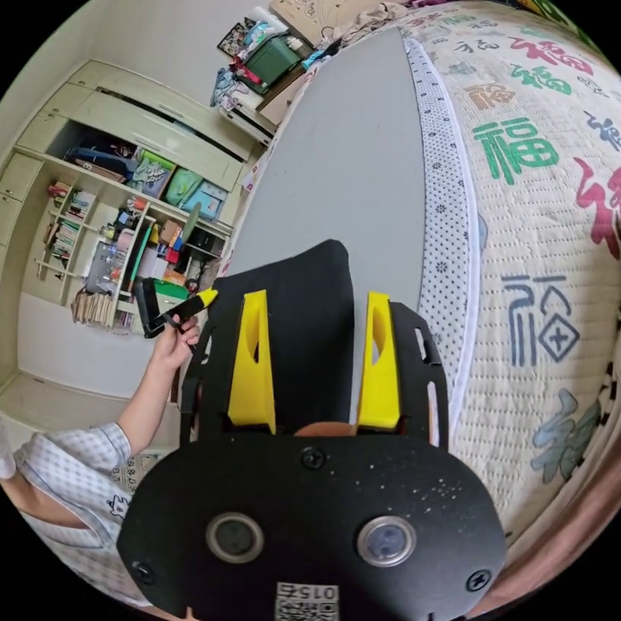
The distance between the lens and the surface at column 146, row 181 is 148.4 cm.
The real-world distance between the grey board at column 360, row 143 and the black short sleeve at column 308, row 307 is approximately 28.7 cm.
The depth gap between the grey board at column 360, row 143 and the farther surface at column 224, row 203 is 183.8 cm.
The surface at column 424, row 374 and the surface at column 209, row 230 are 237.7 cm apart.
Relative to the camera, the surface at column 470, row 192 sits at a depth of 15.4 cm.
